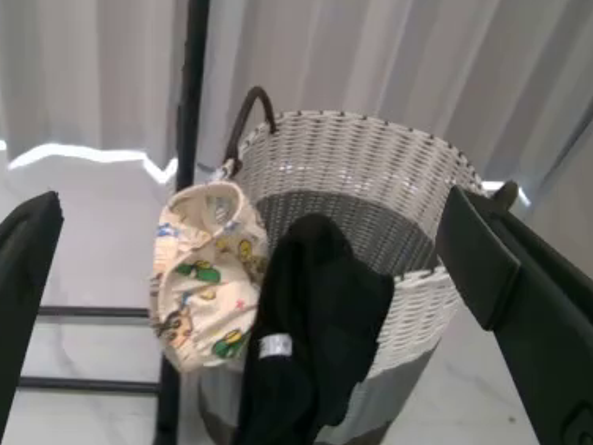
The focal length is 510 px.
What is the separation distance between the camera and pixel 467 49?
1417mm

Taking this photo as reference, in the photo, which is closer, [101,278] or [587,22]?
[101,278]

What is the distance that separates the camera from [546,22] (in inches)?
56.45

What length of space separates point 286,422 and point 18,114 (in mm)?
1147

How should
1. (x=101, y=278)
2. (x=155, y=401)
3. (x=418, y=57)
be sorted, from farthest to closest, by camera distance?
(x=418, y=57), (x=101, y=278), (x=155, y=401)

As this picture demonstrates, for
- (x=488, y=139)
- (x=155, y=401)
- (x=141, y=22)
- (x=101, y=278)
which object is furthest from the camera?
(x=488, y=139)

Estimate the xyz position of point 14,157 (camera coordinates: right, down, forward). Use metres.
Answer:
(-0.756, -0.177, 1.266)

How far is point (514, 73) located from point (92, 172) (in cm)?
118.8

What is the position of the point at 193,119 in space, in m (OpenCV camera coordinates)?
(-0.133, -0.132, 0.637)

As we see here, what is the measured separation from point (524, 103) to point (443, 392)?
95.0 centimetres

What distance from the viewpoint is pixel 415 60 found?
1414mm

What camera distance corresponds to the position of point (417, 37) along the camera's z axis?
137.6cm

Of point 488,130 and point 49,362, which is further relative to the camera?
point 488,130

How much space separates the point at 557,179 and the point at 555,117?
25.8 cm

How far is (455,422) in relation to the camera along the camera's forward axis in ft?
3.177

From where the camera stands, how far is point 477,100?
1.528 metres

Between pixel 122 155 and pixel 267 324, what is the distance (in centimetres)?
106.9

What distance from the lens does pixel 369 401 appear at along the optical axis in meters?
0.643

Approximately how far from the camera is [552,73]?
1541 millimetres

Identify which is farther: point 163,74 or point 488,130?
point 488,130

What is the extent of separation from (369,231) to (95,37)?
824 mm

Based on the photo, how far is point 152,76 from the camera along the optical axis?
4.158 feet

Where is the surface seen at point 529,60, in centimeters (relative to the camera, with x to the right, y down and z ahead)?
(62.0, -44.0, 148.9)
